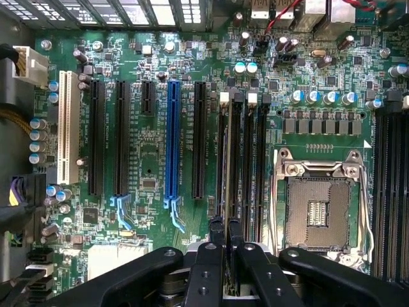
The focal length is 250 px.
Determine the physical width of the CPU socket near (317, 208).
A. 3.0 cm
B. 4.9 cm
B.
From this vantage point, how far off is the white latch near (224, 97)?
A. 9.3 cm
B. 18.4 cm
B.
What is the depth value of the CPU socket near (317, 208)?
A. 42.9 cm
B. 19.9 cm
B.
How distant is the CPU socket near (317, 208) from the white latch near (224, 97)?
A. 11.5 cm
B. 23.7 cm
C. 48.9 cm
A.
